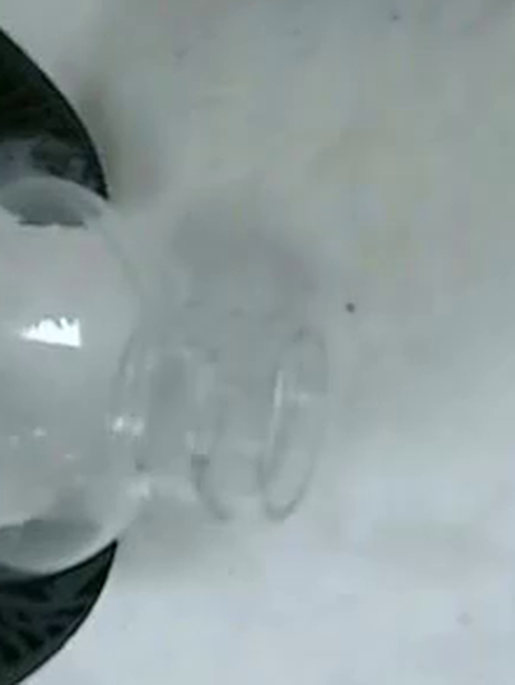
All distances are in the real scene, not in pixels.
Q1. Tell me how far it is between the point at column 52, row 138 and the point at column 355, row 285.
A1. about 4.2 cm

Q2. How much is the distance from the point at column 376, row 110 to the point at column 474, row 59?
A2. about 1.3 cm

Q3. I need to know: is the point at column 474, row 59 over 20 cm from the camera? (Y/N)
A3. N

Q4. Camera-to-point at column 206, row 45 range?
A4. about 14.3 cm

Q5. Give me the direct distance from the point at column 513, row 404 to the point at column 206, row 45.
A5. about 6.2 cm

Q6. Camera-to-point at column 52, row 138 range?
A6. about 12.3 cm

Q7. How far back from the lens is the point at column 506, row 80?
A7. about 13.1 cm

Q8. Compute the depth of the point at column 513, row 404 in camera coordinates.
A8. about 12.8 cm

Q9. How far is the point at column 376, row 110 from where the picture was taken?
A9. about 13.6 cm

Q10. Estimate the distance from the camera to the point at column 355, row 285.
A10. about 13.6 cm

